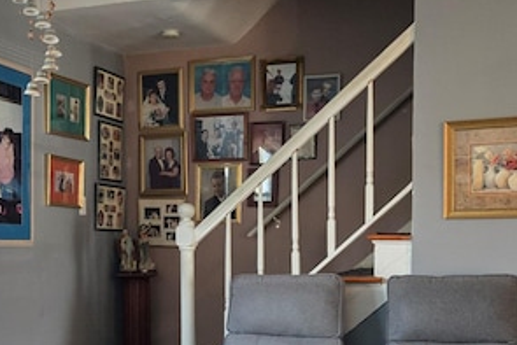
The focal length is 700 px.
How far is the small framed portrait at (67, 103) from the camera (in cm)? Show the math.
Opposite edges: (66, 77), (66, 138)
True span ≈ 36.2 cm
Span in the image = 138 − 77 = 61 px
Distance from the camera = focal length × true span ÷ span in the image = 700 × 36.2 ÷ 61 = 415.4 cm
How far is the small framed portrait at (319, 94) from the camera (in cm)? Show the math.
Opposite edges: (306, 74), (306, 120)
True span ≈ 28.7 cm
Span in the image = 120 − 74 = 46 px
Distance from the camera = focal length × true span ÷ span in the image = 700 × 28.7 ÷ 46 = 436.7 cm
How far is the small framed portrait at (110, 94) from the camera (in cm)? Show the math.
Opposite edges: (108, 70), (108, 120)
True span ≈ 32.7 cm
Span in the image = 120 − 70 = 50 px
Distance from the camera = focal length × true span ÷ span in the image = 700 × 32.7 ÷ 50 = 457.8 cm
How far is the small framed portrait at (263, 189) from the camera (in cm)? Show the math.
Opposite edges: (257, 166), (257, 204)
True span ≈ 24.2 cm
Span in the image = 204 − 166 = 38 px
Distance from the camera = focal length × true span ÷ span in the image = 700 × 24.2 ÷ 38 = 445.8 cm
